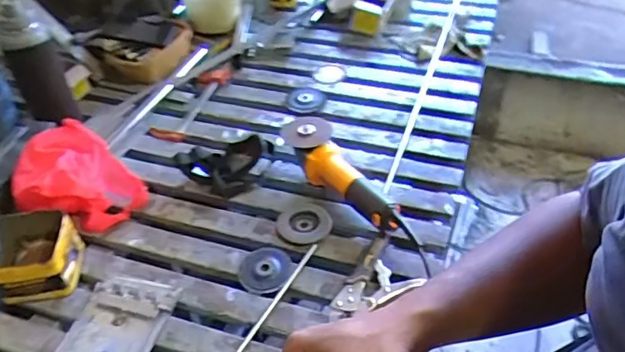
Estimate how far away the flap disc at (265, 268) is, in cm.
88.8
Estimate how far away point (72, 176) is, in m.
0.917
